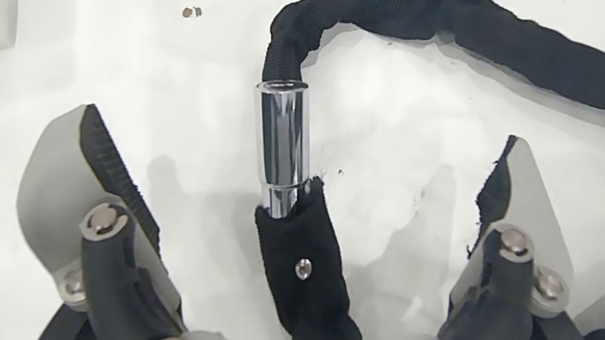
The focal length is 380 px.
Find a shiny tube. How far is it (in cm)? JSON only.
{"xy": [282, 103], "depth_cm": 11.9}
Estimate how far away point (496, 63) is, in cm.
17.4
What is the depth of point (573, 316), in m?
0.144
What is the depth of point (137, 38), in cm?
17.7
